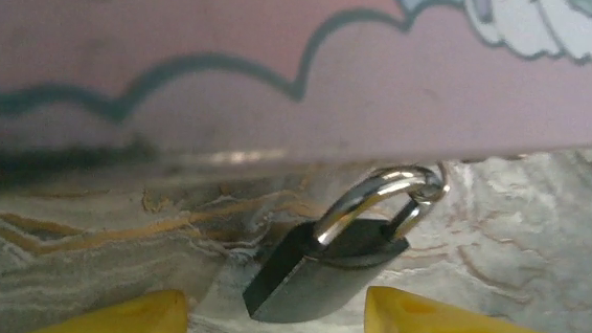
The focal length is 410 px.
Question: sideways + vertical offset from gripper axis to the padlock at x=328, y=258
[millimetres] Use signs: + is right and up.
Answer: 11, 18

